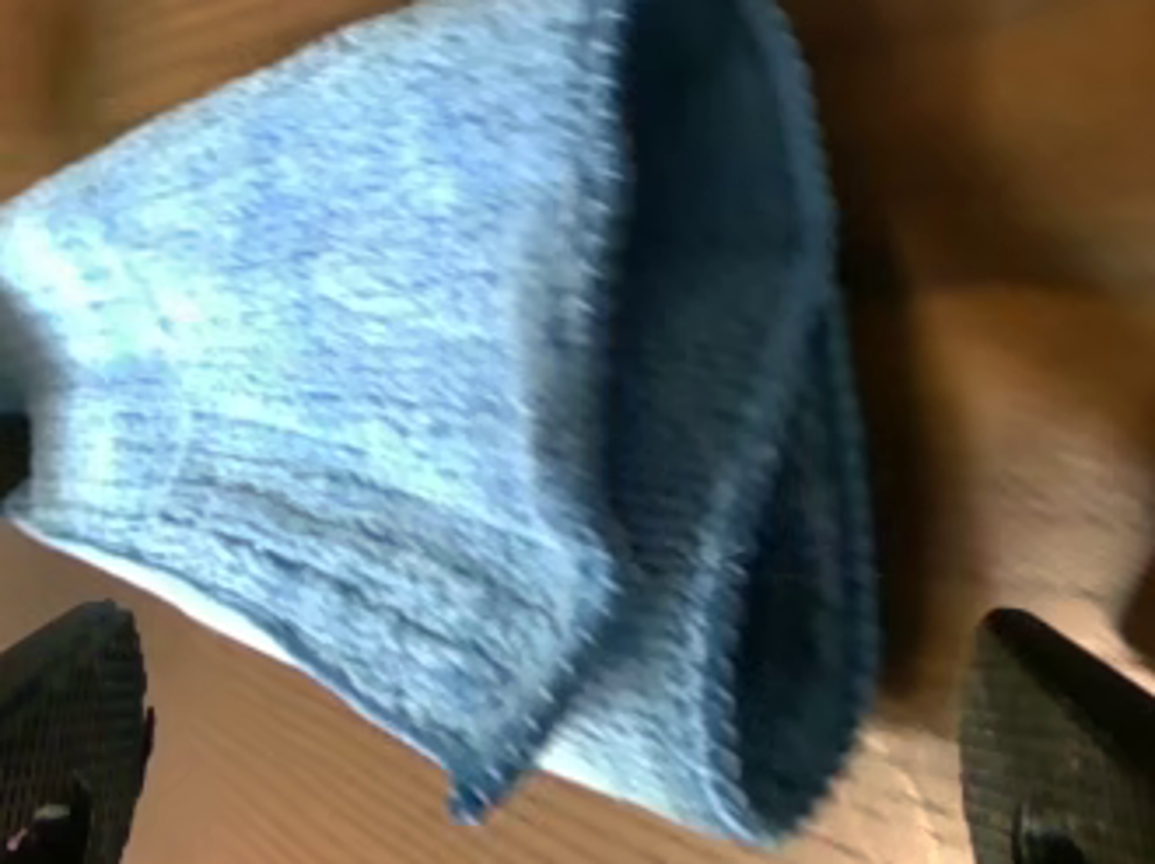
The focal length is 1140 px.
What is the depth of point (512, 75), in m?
0.12
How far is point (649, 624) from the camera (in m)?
0.11
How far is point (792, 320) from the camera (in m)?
0.12
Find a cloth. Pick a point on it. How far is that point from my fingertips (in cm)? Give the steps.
Where the fingertips would meet: at (539, 691), depth ≈ 9.5 cm
Cloth: at (400, 327), depth ≈ 14.3 cm
Forward = object depth - fingertip depth = 14.3 - 9.5 = 4.8 cm
Right of the fingertips ≈ -1.8 cm
Down from the fingertips ≈ -2.8 cm
Distance = √(forward² + right² + down²) = √(4.8² + (-1.8)² + (-2.8)²) = 5.8 cm
